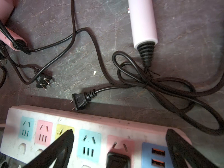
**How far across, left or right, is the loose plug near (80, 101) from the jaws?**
It's 6.5 centimeters left.

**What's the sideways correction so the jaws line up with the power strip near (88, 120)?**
Roughly 4.4 centimeters left for the power strip near (88, 120).

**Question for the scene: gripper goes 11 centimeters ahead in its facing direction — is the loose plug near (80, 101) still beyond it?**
No

